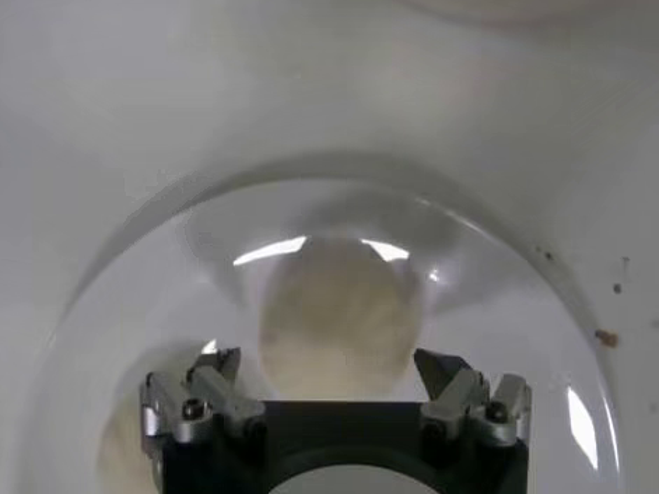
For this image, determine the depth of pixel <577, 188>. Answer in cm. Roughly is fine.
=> 27 cm.
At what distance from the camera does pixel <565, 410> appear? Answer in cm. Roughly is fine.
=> 25 cm.
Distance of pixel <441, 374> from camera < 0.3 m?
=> Yes.
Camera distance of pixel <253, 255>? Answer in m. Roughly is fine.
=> 0.25 m.
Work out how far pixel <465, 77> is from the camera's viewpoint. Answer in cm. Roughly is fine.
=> 27 cm.
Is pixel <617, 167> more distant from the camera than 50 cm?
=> No.
